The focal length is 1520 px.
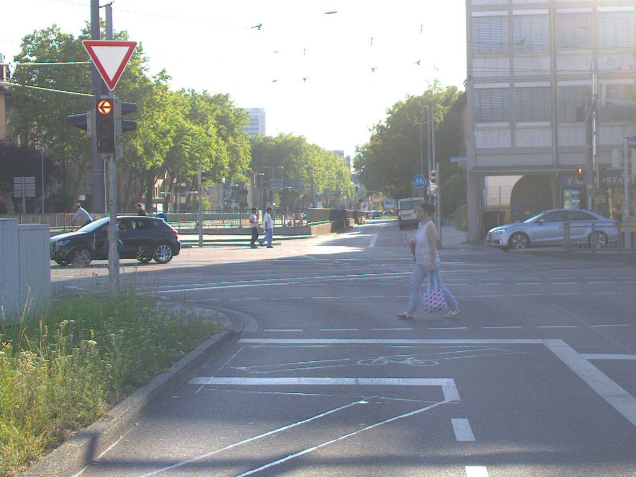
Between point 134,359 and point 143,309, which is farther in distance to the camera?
point 143,309

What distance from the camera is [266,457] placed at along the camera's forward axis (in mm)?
9463

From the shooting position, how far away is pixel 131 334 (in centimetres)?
1432

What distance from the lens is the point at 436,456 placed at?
953cm

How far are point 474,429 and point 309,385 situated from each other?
2.77 meters

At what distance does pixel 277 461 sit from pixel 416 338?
8787 mm

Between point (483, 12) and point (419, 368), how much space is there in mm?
52388

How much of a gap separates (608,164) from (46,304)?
45938 mm

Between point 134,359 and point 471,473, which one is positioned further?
point 134,359

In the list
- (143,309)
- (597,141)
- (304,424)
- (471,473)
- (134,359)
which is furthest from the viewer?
(597,141)

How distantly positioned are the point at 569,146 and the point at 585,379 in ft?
172

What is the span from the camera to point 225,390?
12.8m

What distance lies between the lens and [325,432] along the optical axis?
1046cm

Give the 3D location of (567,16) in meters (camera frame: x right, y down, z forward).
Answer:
(10.71, -9.47, 65.01)

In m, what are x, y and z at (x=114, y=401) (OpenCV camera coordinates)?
(-1.37, 1.09, 10.28)

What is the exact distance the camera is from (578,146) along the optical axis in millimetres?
65108

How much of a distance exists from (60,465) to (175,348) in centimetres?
586

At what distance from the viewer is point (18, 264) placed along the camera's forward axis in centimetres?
1536

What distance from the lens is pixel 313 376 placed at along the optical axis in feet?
46.0

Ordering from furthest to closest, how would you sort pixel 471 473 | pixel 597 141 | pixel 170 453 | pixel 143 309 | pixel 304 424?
pixel 597 141
pixel 143 309
pixel 304 424
pixel 170 453
pixel 471 473

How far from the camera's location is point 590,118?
65.1 m

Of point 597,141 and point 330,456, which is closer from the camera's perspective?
point 330,456

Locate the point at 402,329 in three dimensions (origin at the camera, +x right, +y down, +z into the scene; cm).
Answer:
(107, 114, 1911)
